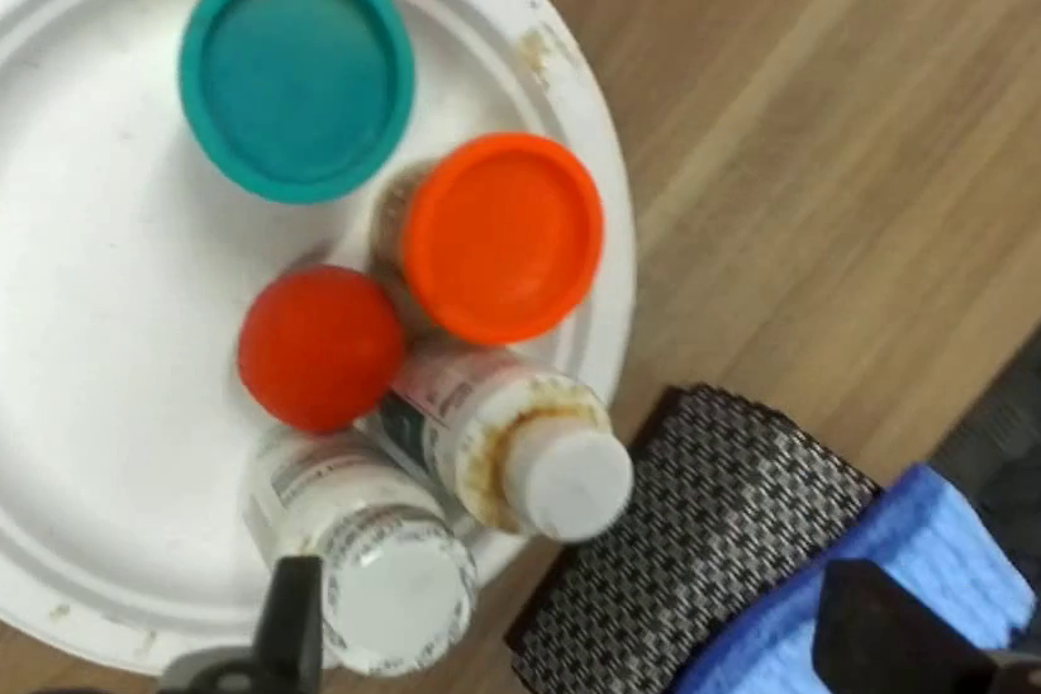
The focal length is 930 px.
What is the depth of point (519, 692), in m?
0.34
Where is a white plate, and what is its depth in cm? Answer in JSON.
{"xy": [65, 318], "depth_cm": 24.8}
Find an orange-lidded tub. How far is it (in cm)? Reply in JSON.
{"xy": [503, 241], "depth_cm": 22.3}
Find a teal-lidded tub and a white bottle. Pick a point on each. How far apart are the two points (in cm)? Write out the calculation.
Teal-lidded tub: pixel (299, 94), depth: about 19.9 cm
White bottle: pixel (394, 588), depth: about 21.0 cm
Offset in the image plane: about 10.9 cm
Depth offset = 21.0 - 19.9 = 1.1 cm
Straight-line distance = sqrt(offset in the image plane^2 + depth offset^2) = sqrt(10.9^2 + 1.1^2) = 11.0 cm
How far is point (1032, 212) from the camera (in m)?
0.35
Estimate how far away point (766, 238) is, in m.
0.31
